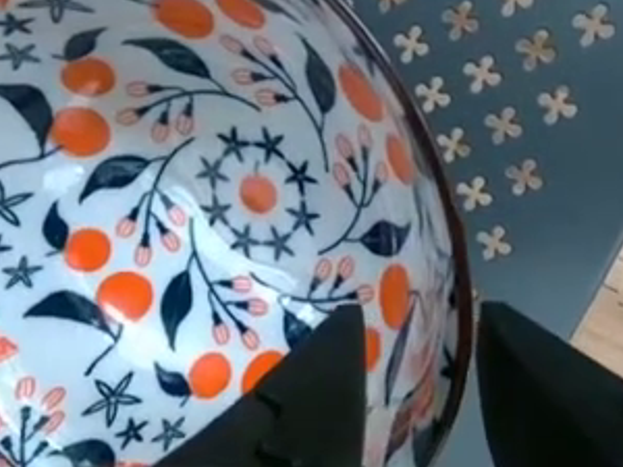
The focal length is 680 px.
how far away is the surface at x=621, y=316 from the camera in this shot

The scene depth at the surface at x=621, y=316 is 26.6 centimetres.

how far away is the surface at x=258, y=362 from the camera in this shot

The scene depth at the surface at x=258, y=362 is 15.0 centimetres.

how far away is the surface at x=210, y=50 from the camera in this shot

The scene depth at the surface at x=210, y=50 is 13.6 centimetres.

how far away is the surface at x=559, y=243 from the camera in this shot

The scene depth at the surface at x=559, y=243 is 13.5 centimetres.

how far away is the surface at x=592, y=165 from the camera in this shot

The scene depth at the surface at x=592, y=165 is 12.7 centimetres.

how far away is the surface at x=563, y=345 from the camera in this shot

The scene depth at the surface at x=563, y=345 is 8.4 centimetres.

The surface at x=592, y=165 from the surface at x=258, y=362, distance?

As the crow flies, the surface at x=592, y=165 to the surface at x=258, y=362 is 8.2 centimetres.

